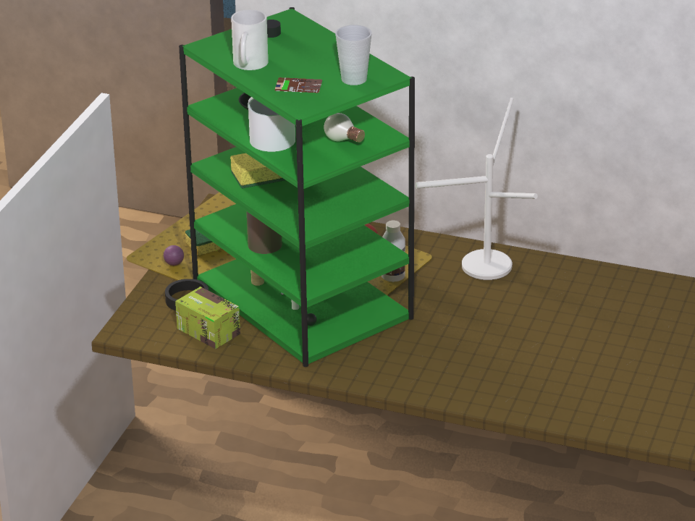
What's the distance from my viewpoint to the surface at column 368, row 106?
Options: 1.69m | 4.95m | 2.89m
4.95m
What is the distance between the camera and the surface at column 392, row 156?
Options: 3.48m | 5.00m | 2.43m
5.00m
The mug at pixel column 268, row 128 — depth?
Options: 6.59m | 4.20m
4.20m
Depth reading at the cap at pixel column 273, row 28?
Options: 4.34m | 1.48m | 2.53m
4.34m
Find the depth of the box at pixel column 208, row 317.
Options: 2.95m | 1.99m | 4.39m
4.39m
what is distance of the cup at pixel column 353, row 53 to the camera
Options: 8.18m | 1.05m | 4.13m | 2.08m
4.13m
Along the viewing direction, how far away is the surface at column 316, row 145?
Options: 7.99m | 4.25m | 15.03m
4.25m
